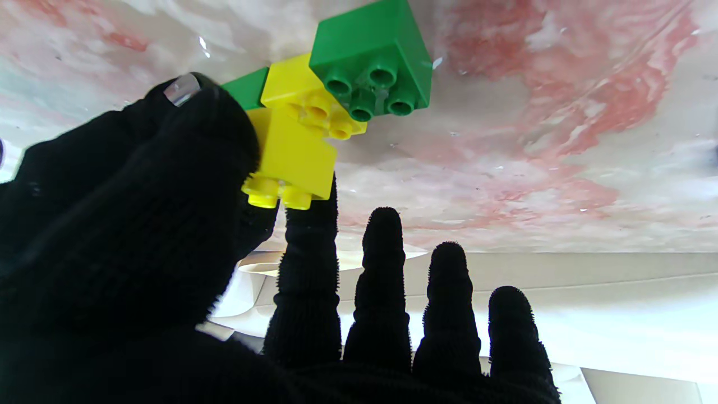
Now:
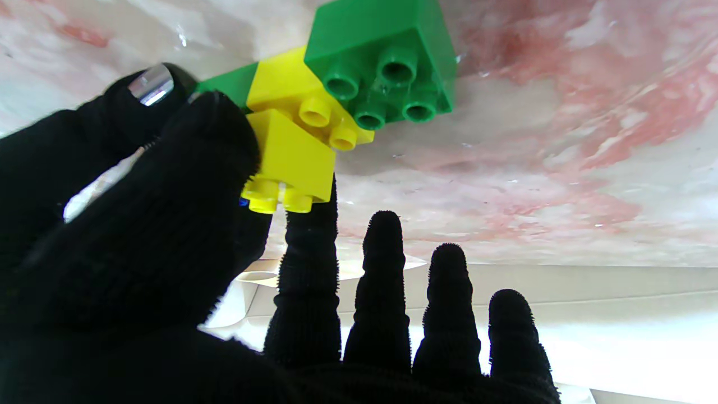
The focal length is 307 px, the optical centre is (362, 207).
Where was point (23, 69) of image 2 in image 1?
[70, 70]
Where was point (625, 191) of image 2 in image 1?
[601, 176]
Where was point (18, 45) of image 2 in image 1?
[70, 50]
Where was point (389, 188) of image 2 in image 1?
[388, 175]
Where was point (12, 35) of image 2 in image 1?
[66, 42]
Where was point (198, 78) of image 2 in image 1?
[217, 81]
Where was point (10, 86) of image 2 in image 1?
[56, 85]
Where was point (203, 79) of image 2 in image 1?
[228, 81]
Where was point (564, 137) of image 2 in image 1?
[538, 126]
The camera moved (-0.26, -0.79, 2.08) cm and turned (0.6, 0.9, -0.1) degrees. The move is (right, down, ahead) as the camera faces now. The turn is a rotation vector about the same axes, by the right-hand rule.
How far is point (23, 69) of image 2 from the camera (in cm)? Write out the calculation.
Match in image 1: (70, 70)
Lens distortion: too large to triangulate
Depth ~ 12.8 cm
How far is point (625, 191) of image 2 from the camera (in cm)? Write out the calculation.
Match in image 1: (601, 176)
Lens distortion: small
Without the rotation = (601, 176) rotated by (-0.6, -0.9, 0.1) degrees = (593, 180)
Disparity in x = 593 - 625 = -32 px
Pixels from centre = 593 - 362 = 231 px
Depth = (focal length * move right - pixels from centre * move ahead) / disparity = (307 * (-0.26) - 231 * 2.08) / (-32) = (-79.82 - 480.48) / (-32) = -560.3 / (-32) = 17.5 cm
